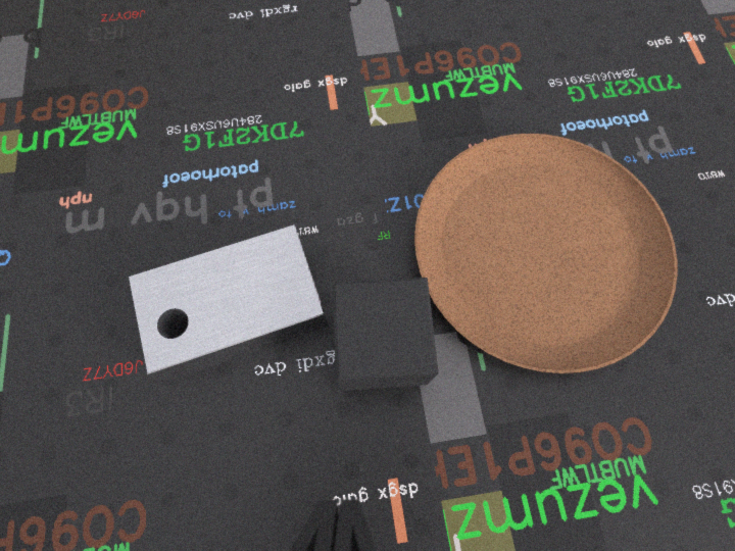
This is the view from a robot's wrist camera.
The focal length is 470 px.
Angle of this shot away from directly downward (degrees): 20
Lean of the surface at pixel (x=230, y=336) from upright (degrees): 90
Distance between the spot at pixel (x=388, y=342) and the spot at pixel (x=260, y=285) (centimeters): 7
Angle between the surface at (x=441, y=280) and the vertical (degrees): 69
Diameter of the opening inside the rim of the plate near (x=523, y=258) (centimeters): 13
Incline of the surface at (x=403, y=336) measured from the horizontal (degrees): 0
